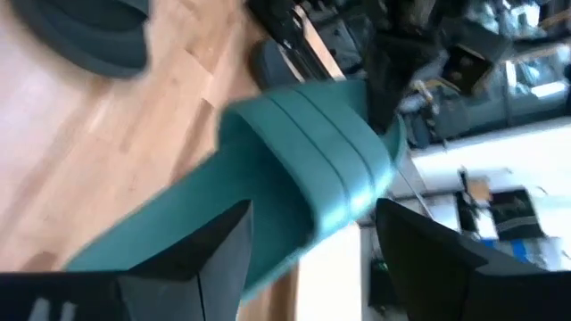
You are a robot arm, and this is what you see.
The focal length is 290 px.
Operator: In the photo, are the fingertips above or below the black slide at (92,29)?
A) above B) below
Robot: B) below
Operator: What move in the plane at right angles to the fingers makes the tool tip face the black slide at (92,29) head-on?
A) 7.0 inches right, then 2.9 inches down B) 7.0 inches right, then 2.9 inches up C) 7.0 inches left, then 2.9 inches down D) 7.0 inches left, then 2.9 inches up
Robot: D) 7.0 inches left, then 2.9 inches up
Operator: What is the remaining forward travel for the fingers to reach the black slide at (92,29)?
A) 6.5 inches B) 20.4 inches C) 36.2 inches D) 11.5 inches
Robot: A) 6.5 inches
